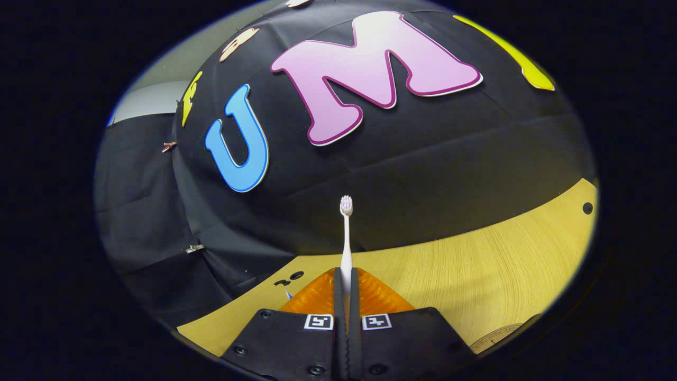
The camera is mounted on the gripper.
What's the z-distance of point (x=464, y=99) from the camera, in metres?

0.187 m.

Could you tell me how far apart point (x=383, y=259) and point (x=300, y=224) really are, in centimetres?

26.1 cm.

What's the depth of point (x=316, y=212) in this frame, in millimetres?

442 mm.

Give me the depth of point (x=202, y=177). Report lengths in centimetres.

59.3 cm.

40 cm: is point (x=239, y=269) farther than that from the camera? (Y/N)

Y.

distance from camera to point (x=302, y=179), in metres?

0.399 m.

